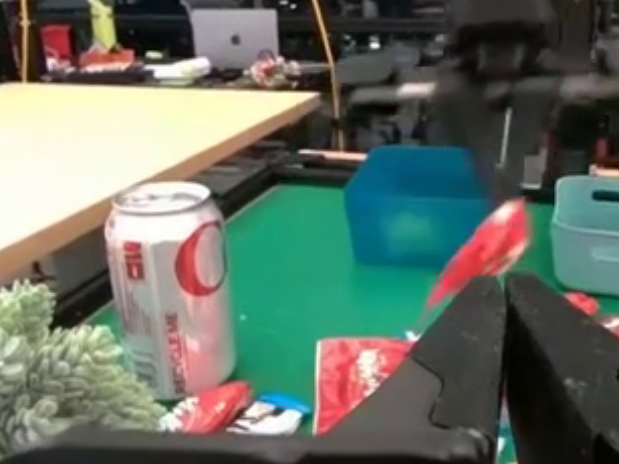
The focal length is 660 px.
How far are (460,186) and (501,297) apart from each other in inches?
25.25

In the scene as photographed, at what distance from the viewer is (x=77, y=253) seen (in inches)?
29.12

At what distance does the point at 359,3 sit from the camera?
3.291 metres

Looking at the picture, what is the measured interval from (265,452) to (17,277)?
0.668 m

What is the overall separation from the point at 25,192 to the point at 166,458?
2.601 feet

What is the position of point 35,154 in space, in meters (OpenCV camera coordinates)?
(-0.364, -0.107, 0.946)

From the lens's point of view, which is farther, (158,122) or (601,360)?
(158,122)

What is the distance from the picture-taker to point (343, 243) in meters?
0.640

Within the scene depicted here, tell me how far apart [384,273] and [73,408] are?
35.0cm

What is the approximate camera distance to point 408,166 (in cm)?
72.0

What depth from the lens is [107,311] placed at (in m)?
0.535

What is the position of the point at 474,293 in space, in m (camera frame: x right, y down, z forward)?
(0.025, 0.009, 0.095)

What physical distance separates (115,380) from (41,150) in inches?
30.62

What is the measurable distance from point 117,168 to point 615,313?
24.35 inches

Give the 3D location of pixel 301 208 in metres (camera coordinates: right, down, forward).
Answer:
(-0.006, -0.027, 0.742)

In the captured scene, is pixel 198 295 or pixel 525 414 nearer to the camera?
pixel 525 414

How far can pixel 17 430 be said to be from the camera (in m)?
0.229

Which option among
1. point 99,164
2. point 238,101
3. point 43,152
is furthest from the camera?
point 238,101

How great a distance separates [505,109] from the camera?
1.115 feet

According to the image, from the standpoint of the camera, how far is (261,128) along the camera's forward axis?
1104mm

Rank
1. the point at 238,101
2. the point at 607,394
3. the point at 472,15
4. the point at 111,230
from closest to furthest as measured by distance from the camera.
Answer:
1. the point at 607,394
2. the point at 472,15
3. the point at 111,230
4. the point at 238,101

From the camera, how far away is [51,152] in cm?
95.4

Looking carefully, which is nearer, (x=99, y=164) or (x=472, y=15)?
(x=472, y=15)
